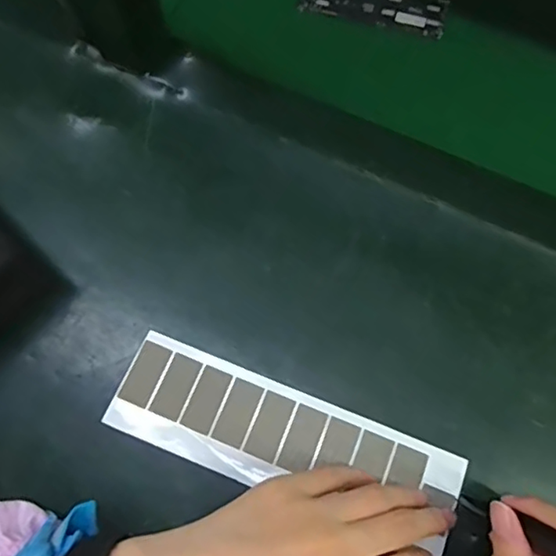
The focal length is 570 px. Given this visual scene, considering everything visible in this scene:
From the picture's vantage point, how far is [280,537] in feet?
0.924

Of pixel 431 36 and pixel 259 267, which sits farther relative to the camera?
pixel 431 36

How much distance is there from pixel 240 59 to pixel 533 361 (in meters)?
0.314

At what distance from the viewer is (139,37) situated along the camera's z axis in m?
0.435

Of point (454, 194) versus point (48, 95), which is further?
point (48, 95)

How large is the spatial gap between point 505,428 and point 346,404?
101 millimetres

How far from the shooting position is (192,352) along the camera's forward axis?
38.1 centimetres

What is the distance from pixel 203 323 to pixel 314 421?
97 millimetres

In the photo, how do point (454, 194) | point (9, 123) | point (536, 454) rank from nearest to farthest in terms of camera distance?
1. point (536, 454)
2. point (454, 194)
3. point (9, 123)

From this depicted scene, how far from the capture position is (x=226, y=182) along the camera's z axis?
16.43 inches

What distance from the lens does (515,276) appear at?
0.381 m

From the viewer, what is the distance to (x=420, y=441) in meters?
0.359

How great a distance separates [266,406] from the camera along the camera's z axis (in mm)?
367

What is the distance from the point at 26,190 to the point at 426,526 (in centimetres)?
34.3

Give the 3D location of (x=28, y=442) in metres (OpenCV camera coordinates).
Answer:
(-0.154, 0.101, 0.364)

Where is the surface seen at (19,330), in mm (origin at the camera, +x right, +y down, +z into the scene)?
(-170, 34, 384)

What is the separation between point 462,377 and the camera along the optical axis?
0.371m

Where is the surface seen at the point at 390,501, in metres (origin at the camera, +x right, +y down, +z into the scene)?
(0.061, 0.121, 0.313)

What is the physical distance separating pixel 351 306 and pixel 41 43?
12.76 inches

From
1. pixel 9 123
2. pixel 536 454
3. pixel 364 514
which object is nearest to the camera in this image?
pixel 364 514

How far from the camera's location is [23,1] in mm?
465

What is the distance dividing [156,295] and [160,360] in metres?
0.045

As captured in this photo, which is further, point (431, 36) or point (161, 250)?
point (431, 36)
